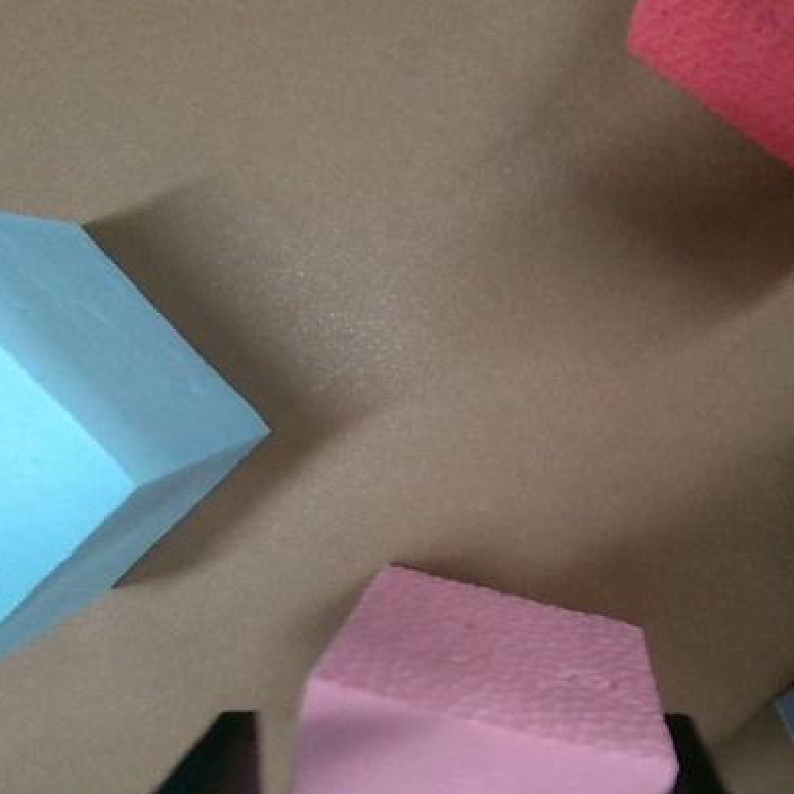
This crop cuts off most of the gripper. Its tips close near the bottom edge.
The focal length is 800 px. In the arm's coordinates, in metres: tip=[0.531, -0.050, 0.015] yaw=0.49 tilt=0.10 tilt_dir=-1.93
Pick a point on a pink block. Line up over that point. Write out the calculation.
Pink block: at (475, 790)
Where the gripper would land: (453, 769)
Error right in the picture ≈ 0.009 m
Error up in the picture ≈ 0.018 m (as if seen from straight overhead; perspective puts the point's pixel below the landing spot)
Picture right, in the arm's axes = (cos(yaw), sin(yaw)) = (cos(0.49), sin(0.49)) = (0.882, 0.471)
Picture up, in the arm's axes = (-sin(yaw), cos(yaw)) = (-0.471, 0.882)
Move = error right * picture right + error up * picture up = 0.009 * (0.882, 0.471) + 0.018 * (-0.471, 0.882) = (-0.001, 0.020) m
Target = tip + move = (0.531, -0.050) + (-0.001, 0.020) = (0.530, -0.030) m
Distance to move = sqrt((-0.001)^2 + 0.020^2) = 0.02002 m
Lined up already (within 0.02 m)? 0.02002 >= 0.02, so no
